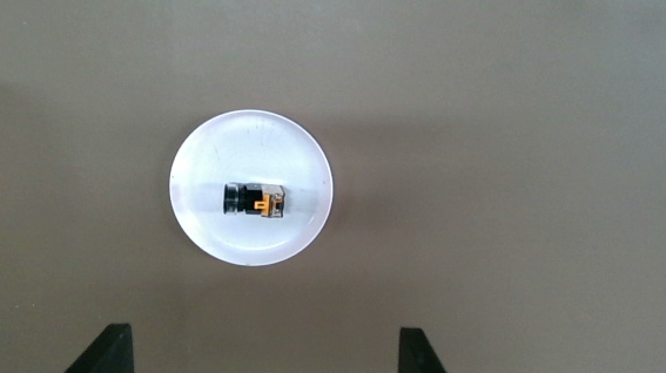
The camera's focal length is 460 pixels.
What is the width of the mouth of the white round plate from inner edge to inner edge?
17 centimetres
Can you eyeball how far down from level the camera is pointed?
73°
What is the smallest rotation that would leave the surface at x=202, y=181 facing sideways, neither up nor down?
86°
